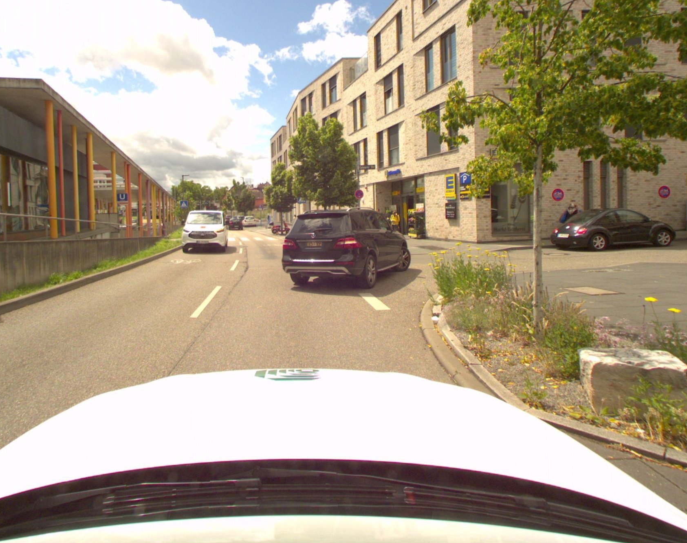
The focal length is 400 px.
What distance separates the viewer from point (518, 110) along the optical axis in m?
4.27

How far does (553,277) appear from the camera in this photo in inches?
379

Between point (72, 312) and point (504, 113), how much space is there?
6.78 meters

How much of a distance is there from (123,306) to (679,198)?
23.8 metres

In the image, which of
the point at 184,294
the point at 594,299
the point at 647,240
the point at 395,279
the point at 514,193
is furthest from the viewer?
the point at 514,193

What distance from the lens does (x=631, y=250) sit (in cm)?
1522

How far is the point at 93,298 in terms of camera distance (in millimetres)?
7126

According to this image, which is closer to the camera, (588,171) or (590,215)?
(590,215)

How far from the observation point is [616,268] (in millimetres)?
11115

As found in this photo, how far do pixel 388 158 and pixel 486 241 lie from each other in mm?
9937

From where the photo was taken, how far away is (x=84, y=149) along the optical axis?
74.8 ft

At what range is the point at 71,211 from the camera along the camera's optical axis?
758 inches

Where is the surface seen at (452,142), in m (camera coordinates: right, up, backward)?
(1.12, 1.35, -4.24)

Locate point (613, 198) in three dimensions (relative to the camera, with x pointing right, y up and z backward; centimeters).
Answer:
(1202, 341, -1991)

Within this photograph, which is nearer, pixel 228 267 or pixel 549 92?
pixel 549 92

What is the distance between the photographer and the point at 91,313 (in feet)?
19.8

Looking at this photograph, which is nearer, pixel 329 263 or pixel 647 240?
pixel 329 263

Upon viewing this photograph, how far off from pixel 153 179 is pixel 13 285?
134 feet

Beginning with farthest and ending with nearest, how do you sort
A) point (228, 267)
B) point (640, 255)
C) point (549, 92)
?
1. point (640, 255)
2. point (228, 267)
3. point (549, 92)

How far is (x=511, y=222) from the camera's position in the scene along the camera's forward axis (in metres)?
19.4

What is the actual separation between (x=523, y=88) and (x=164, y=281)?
841cm

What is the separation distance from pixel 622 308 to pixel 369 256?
420 centimetres

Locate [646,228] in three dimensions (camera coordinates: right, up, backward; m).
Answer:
(10.64, 1.63, -15.97)
